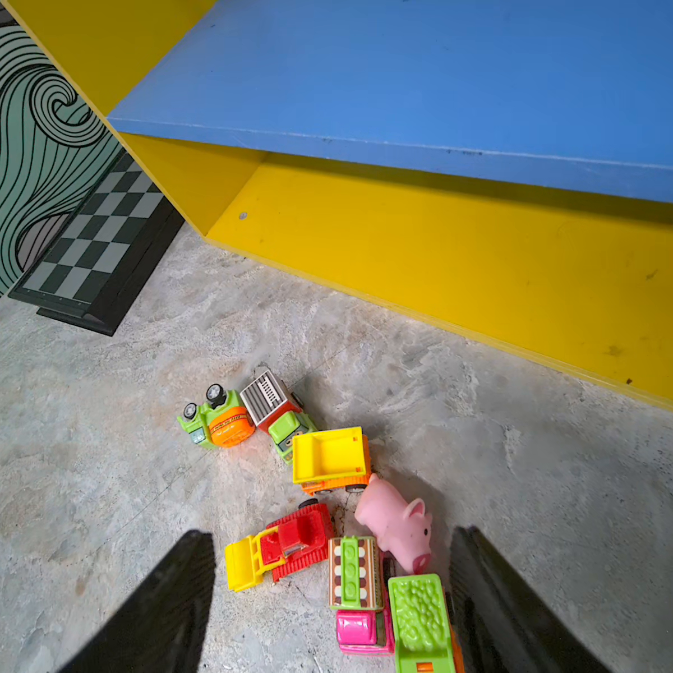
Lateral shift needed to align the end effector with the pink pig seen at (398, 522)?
Right 3.7 centimeters
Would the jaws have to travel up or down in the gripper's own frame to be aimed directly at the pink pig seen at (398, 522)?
Down
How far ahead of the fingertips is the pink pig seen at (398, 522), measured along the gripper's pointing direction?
6.9 centimeters
